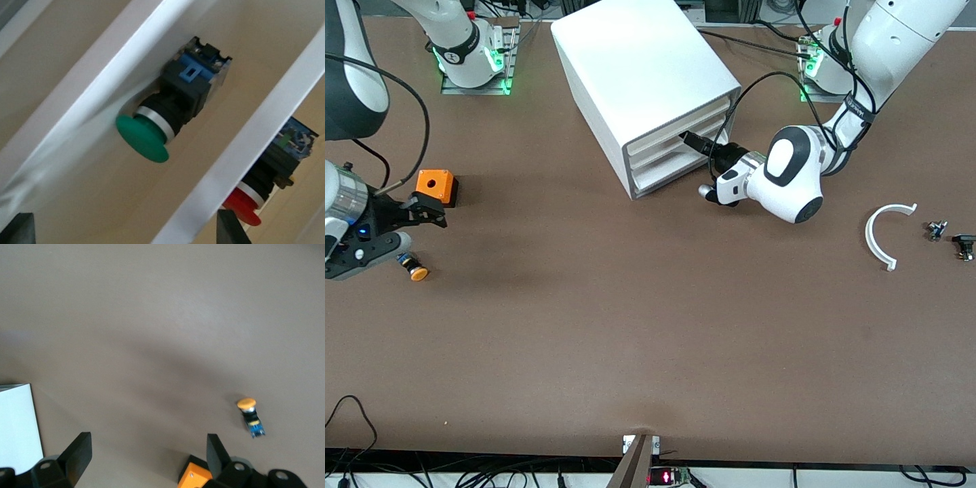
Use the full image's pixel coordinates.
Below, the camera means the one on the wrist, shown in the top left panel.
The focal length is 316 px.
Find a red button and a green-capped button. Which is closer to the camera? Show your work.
Red button: pixel (242, 203), depth ≈ 23.0 cm
Green-capped button: pixel (146, 134), depth ≈ 18.9 cm
Depths: 18.9 < 23.0
Closer: green-capped button
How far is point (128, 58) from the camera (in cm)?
14.1
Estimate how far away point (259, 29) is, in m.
0.233
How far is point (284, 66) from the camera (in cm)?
25.1
